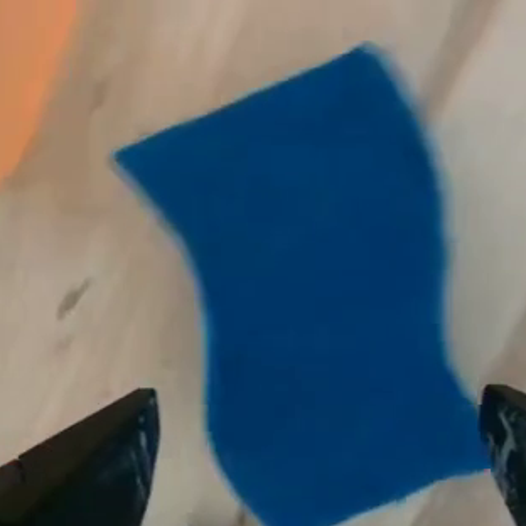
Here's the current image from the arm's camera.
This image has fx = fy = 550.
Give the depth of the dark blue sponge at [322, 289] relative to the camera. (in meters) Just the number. 0.144
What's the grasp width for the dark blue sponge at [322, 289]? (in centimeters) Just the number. 6.6
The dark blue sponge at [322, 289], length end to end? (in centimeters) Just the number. 11.6
